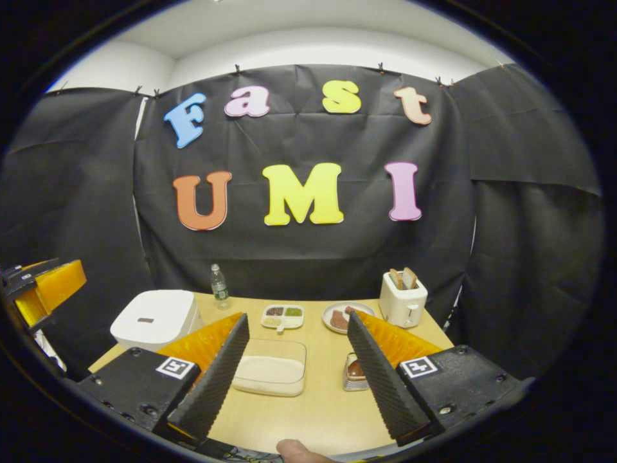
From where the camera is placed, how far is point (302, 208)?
933mm

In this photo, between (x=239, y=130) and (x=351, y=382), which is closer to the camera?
(x=351, y=382)

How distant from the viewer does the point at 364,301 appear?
84.8cm

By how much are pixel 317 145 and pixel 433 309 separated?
48.72 inches

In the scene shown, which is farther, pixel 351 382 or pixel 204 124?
pixel 204 124

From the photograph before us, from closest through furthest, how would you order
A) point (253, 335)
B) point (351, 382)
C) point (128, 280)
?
point (351, 382) → point (253, 335) → point (128, 280)

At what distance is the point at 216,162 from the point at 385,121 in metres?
0.874

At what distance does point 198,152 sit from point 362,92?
91.7 cm

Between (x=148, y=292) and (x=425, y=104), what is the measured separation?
167.3 centimetres

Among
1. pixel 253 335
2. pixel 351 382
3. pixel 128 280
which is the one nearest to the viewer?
pixel 351 382

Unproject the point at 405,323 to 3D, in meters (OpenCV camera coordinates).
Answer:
(0.341, 0.359, 0.597)

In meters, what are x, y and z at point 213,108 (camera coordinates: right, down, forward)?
(-0.467, -0.708, 0.781)

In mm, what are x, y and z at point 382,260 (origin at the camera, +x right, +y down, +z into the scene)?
(361, 155, 954)

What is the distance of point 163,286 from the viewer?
89.1cm

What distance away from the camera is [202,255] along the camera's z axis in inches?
36.08

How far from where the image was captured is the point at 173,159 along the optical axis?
2.560 feet

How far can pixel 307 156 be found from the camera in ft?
3.004

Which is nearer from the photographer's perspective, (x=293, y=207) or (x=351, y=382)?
(x=351, y=382)

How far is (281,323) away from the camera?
2.284 feet

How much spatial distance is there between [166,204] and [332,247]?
0.828m

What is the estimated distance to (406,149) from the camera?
89.6 cm

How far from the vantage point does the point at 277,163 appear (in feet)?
2.970

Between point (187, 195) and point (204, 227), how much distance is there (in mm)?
192
